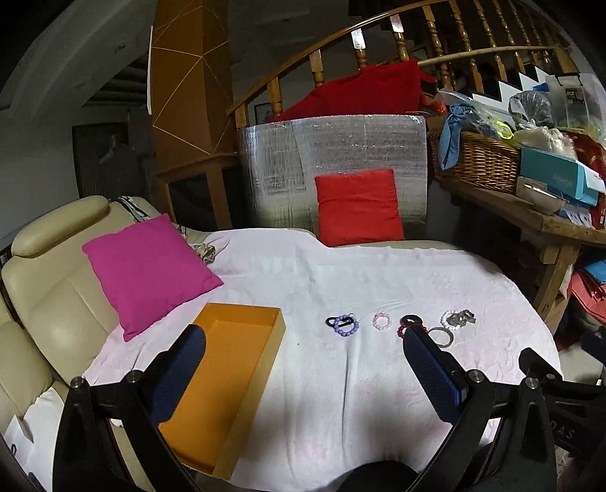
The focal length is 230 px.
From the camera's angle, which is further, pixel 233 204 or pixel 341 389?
pixel 233 204

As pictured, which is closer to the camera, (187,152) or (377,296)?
(377,296)

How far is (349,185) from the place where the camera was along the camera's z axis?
107.1cm

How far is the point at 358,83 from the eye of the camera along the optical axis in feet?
2.857

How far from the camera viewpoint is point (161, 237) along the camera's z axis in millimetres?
773

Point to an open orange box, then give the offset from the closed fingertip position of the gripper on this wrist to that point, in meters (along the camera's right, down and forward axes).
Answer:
(224,382), offset (-0.168, 0.228, 0.299)

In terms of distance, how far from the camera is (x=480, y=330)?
15.24 inches

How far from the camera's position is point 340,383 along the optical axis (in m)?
0.393

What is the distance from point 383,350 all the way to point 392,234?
67.3cm

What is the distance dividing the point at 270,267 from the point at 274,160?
64.1cm

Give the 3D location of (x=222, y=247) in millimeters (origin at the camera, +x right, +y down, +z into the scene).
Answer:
(-346, -53, 964)

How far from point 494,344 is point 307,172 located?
1.115 m

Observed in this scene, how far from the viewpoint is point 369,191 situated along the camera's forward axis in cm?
104.1

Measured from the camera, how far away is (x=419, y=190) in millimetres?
1102

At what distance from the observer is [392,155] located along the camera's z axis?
103.8 cm

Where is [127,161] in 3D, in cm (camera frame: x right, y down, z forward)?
(-335.8, -189.1, 322.9)

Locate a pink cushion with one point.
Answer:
[150,268]

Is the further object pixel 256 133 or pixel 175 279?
pixel 256 133

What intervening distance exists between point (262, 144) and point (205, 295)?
0.834 meters

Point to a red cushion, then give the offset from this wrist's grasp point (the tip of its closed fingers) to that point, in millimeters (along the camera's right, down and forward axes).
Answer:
[358, 208], offset (255, -270, 901)
